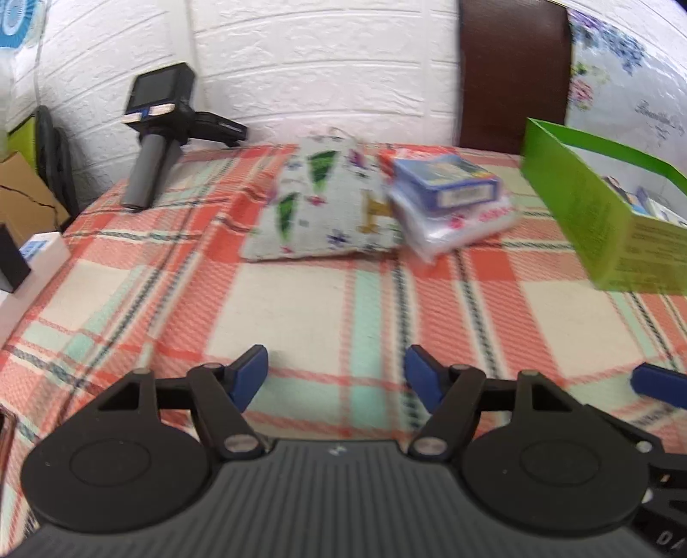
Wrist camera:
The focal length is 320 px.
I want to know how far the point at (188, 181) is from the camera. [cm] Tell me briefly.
Roughly 34.0 centimetres.
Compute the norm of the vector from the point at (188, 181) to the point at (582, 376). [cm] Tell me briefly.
Around 41.2 centimetres.
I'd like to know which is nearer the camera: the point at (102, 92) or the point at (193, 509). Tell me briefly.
It's the point at (193, 509).
